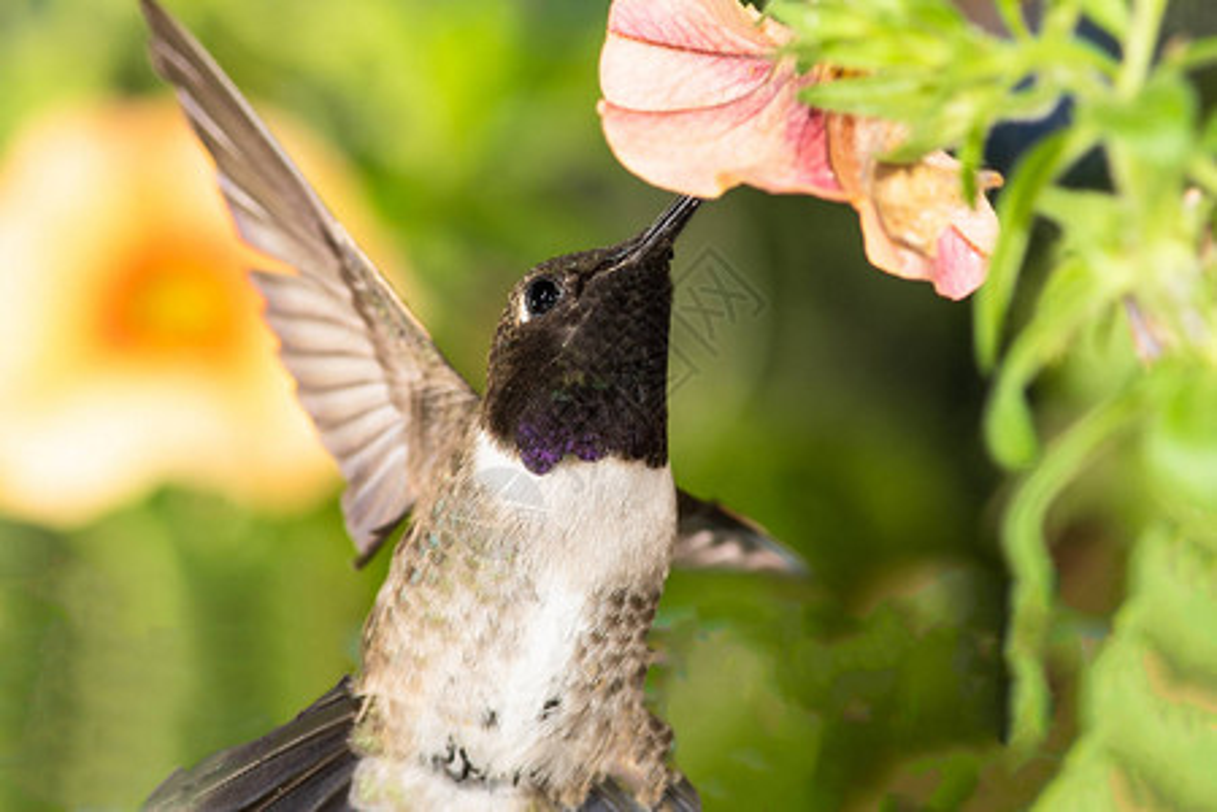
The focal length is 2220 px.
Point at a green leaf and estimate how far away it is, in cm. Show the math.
Pixel: (1039, 561)
Opposite edges: (1012, 748), (1104, 401)
Span in pixels = sqrt((1104 - 1012)^2 + (748 - 401)^2) = 359 px
Real span ≈ 2.6 cm
Distance = focal length * real span / span in pixels = 2220 * 2.6 / 359 = 16.1 cm
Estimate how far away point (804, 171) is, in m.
0.189
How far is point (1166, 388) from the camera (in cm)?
15.4
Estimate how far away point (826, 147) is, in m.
0.190
